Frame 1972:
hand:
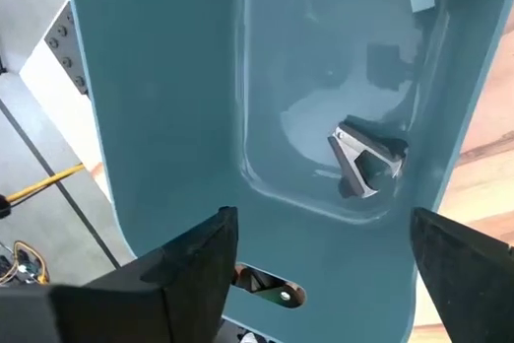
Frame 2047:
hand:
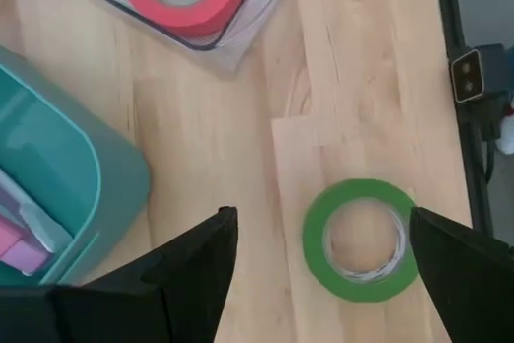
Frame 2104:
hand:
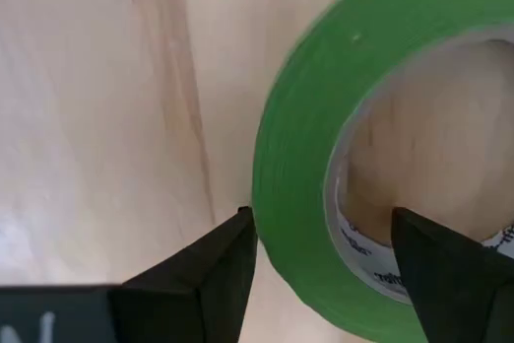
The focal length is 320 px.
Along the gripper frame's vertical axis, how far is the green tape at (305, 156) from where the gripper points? 3.1 cm up
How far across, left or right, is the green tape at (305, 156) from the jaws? 0.8 cm to the left
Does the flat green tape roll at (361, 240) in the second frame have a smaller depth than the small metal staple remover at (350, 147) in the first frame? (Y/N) N
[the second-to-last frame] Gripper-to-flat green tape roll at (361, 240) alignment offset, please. 5.5 cm to the right, then 12.6 cm down
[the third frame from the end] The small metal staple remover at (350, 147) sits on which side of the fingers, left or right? right
